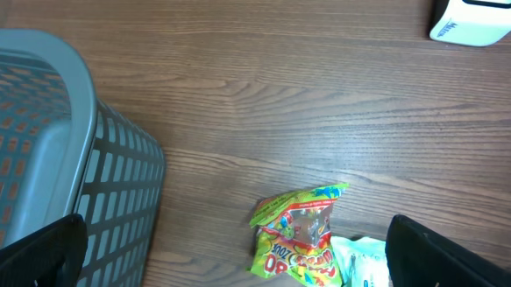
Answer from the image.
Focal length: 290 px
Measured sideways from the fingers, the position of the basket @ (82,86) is 0.10 m to the left.
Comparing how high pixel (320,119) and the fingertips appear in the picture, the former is higher.
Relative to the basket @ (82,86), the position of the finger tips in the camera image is lower.
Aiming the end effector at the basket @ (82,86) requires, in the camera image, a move up.
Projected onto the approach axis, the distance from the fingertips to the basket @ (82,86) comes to 0.12 m.
